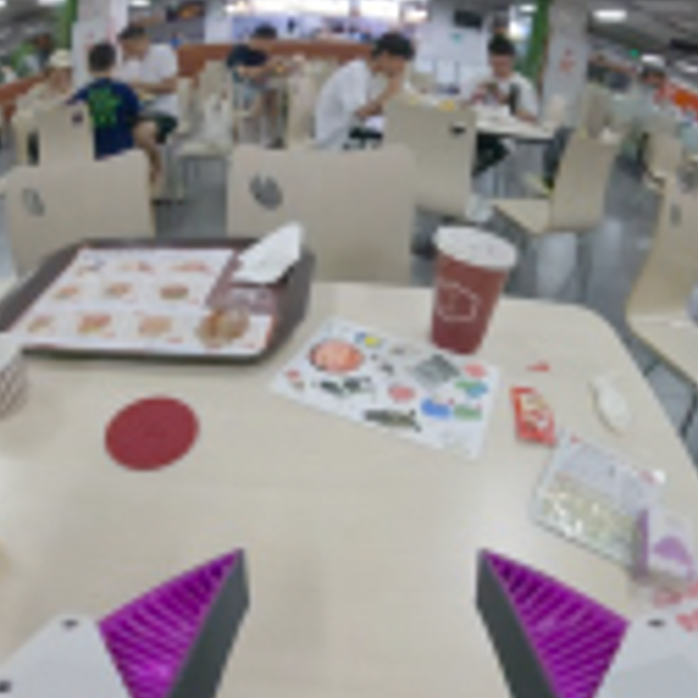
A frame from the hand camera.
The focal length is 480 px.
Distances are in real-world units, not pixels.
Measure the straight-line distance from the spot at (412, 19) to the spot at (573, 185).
6.20 m.

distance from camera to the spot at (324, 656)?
0.27 m.

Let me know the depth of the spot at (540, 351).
0.57 m.

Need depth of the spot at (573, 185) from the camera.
1.71 m.

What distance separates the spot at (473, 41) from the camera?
6.22 m.

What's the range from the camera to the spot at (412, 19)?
6.07 m.

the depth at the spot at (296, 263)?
0.63 m.

